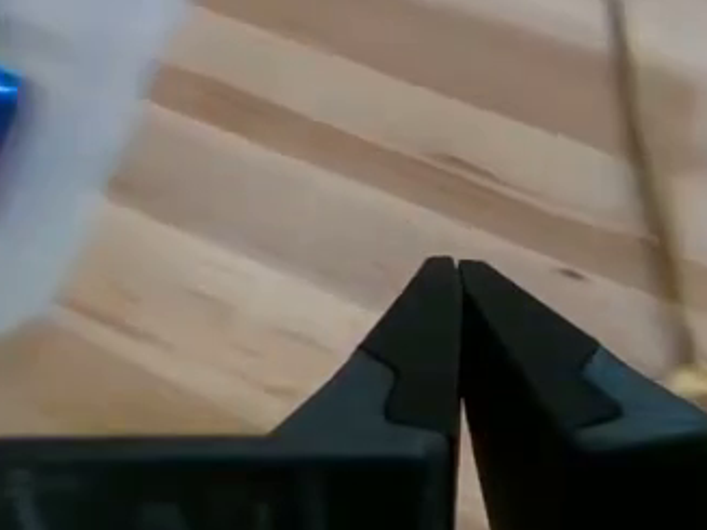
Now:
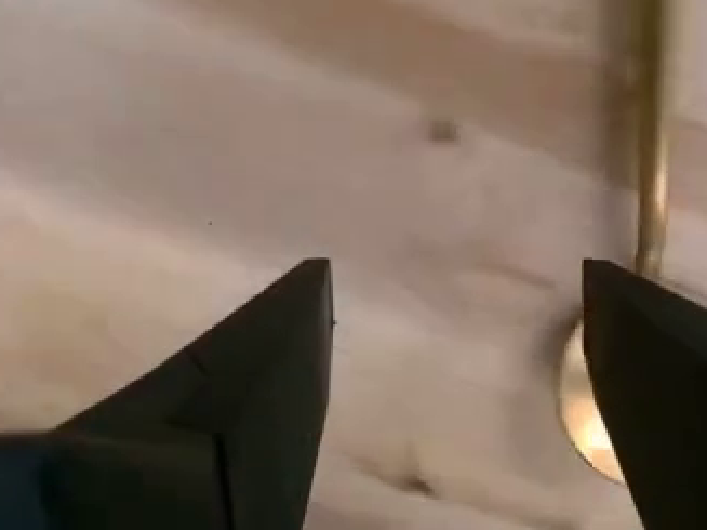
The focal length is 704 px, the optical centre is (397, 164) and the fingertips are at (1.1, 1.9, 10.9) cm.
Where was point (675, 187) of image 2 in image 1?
[695, 299]
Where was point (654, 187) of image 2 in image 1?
[684, 300]
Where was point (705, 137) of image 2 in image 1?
[700, 269]
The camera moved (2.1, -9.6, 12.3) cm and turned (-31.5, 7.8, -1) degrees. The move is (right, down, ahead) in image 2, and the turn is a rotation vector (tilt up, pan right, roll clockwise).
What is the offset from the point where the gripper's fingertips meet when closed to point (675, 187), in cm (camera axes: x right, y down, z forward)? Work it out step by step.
Same point in image 1: (695, 299)
Lens distortion: small
Without the rotation = (695, 299) rotated by (31.5, -7.8, 1) degrees = (598, -94)
Parallax in y = -94 - 187 = -281 px
Pixels from centre = -94 - 164 = -258 px
Depth = (focal length * move down - pixels from centre * move ahead) / parallax = (704 * (-9.6) - (-258) * 12.3) / (-281) = (-6758.4 - (-3173.4)) / (-281) = -3585 / (-281) = 12.8 cm
Right of the camera = (x - centre x) * depth / focal length = (675 - 397) * 12.8 / 704 = 5.1 cm
Down from the camera = (y - centre y) * depth / focal length = (187 - 164) * 12.8 / 704 = 0.4 cm
Offset = (right, down, depth) - fingertips = (5.1, 0.4, 12.8) - (1.1, 1.9, 10.9) = (4.0, -1.5, 1.9) cm
Between the fingers? no
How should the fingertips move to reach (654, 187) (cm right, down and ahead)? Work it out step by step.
Same point in image 1: (684, 300)
Lens distortion: small
Without the rotation = (684, 300) rotated by (31.5, -7.8, 1) degrees = (587, -94)
Parallax in y = -94 - 187 = -281 px
Pixels from centre = -94 - 164 = -258 px
Depth = (focal length * move down - pixels from centre * move ahead) / parallax = (704 * (-9.6) - (-258) * 12.3) / (-281) = (-6758.4 - (-3173.4)) / (-281) = -3585 / (-281) = 12.8 cm
Right of the camera = (x - centre x) * depth / focal length = (654 - 397) * 12.8 / 704 = 4.7 cm
Down from the camera = (y - centre y) * depth / focal length = (187 - 164) * 12.8 / 704 = 0.4 cm
Offset = (right, down, depth) - fingertips = (4.7, 0.4, 12.8) - (1.1, 1.9, 10.9) = (3.6, -1.5, 1.9) cm
Between the fingers? no
